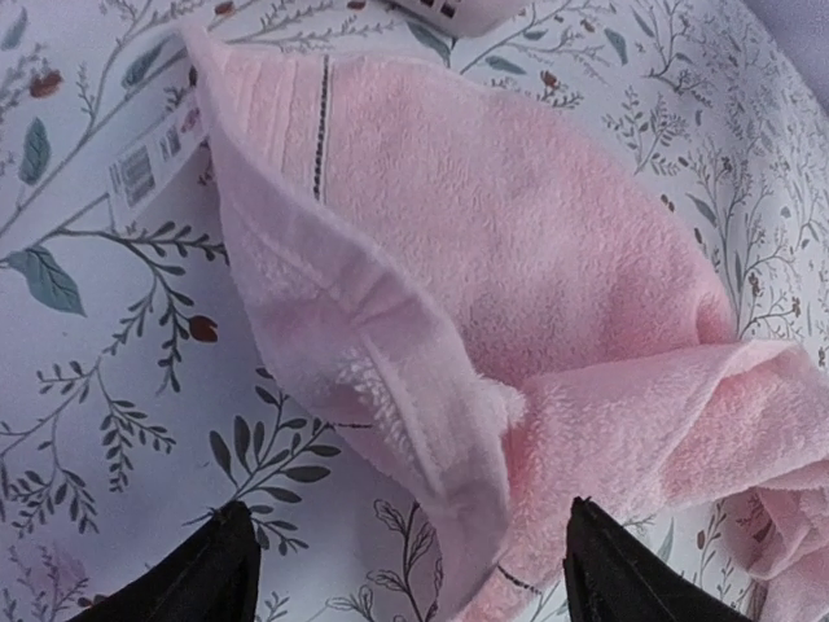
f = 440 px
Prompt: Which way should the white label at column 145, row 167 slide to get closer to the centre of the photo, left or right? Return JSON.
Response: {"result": "right"}

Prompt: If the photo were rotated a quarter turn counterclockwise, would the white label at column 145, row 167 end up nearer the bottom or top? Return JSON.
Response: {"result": "bottom"}

